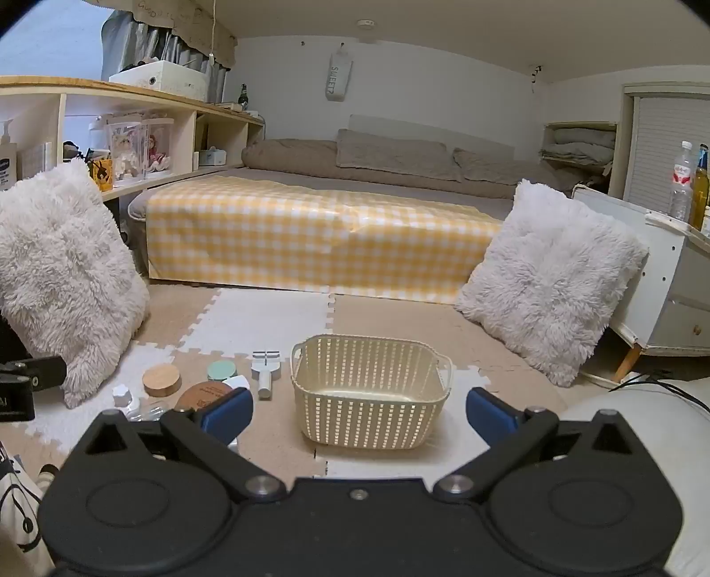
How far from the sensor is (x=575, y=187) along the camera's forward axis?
721mm

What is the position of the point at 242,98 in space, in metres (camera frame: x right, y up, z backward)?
(-0.786, 1.386, -1.761)

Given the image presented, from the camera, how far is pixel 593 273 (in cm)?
51.6

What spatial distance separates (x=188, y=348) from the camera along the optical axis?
55.9 cm

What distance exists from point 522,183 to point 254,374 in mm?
755

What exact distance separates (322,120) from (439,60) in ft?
3.01

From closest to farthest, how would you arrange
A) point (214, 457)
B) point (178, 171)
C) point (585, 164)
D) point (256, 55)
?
point (214, 457) → point (178, 171) → point (585, 164) → point (256, 55)

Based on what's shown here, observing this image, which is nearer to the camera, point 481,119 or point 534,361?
point 534,361

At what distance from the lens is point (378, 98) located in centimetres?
186.0

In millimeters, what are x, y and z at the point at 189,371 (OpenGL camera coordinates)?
(-293, -108, -501)

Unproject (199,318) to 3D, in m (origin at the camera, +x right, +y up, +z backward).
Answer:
(-0.353, -0.023, -0.656)

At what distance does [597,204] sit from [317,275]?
729 millimetres

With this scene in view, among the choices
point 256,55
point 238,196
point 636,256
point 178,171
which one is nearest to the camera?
point 636,256

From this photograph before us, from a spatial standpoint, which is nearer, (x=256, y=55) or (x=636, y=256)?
(x=636, y=256)

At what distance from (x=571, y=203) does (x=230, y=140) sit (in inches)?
68.36

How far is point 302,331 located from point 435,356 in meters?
0.31

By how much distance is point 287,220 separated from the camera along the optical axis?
727mm

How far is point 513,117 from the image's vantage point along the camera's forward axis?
1906 mm

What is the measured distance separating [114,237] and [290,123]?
1.75 metres

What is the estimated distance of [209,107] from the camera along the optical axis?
1062mm

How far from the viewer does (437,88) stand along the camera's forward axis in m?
1.83

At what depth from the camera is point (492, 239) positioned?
2.504ft

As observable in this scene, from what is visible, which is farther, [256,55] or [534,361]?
[256,55]
